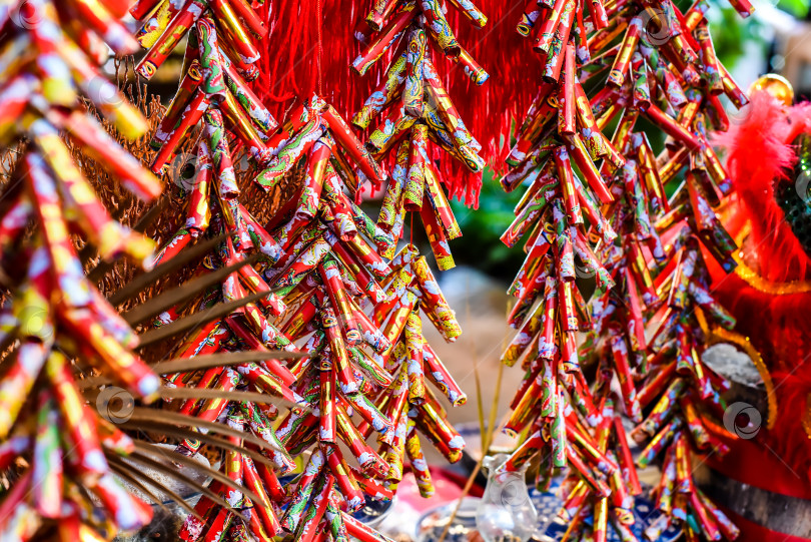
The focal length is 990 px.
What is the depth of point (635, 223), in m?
1.220
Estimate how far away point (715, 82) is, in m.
1.213
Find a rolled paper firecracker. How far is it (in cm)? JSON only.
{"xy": [76, 420], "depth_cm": 62.7}
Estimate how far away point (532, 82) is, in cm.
112.9
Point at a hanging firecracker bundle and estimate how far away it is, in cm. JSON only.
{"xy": [333, 351], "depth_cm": 96.9}
